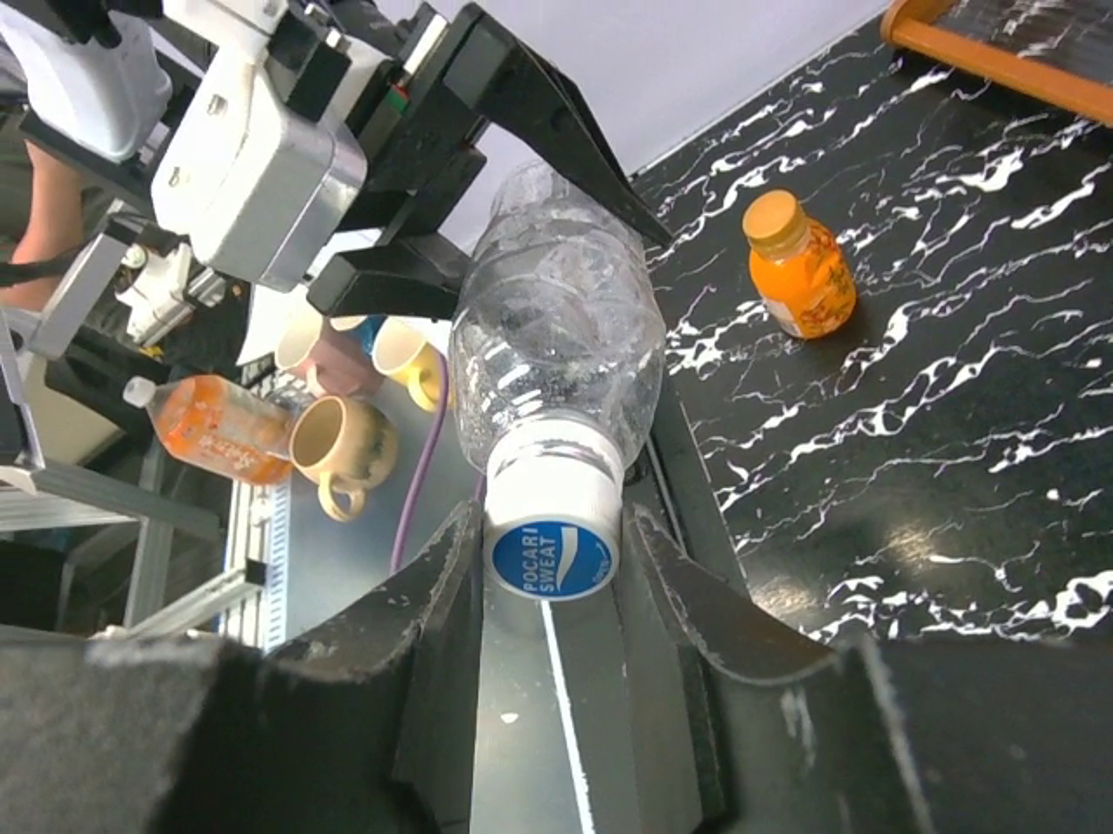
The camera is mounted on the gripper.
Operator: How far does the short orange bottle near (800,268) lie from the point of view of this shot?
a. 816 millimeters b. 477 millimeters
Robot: b
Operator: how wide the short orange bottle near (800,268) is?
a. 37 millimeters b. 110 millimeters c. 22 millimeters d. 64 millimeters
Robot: d
